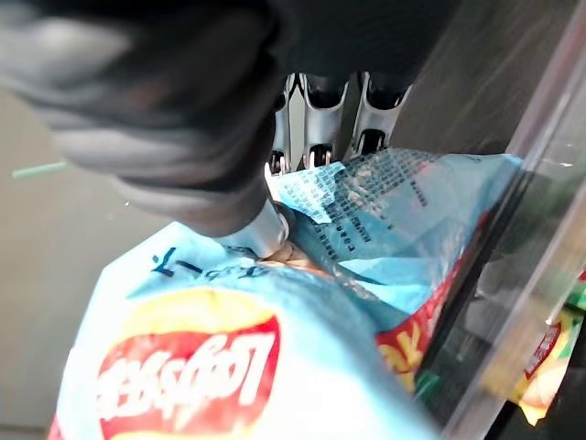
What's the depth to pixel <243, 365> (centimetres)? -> 6.7
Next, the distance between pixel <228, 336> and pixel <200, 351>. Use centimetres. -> 0.8
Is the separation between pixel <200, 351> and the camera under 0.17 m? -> yes
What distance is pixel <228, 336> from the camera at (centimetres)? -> 7.1
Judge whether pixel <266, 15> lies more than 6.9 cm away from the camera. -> no
